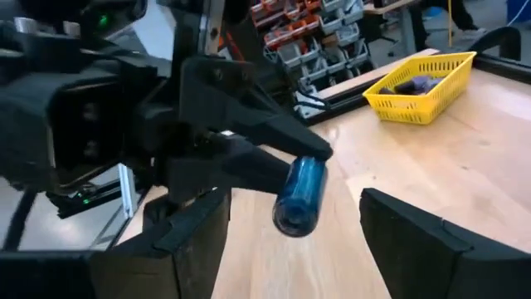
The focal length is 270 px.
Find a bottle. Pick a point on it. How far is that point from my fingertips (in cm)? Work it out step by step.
Where the fingertips would meet: at (292, 195), depth ≈ 10.9 cm
Bottle: at (298, 194), depth ≈ 10.3 cm
Forward = object depth - fingertip depth = 10.3 - 10.9 = -0.6 cm
Right of the fingertips ≈ 0.2 cm
Down from the fingertips ≈ -0.1 cm
Straight-line distance = √(forward² + right² + down²) = √((-0.6)² + 0.2² + (-0.1)²) = 0.6 cm
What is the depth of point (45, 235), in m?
2.77
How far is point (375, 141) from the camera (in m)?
0.43
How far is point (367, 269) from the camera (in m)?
0.26
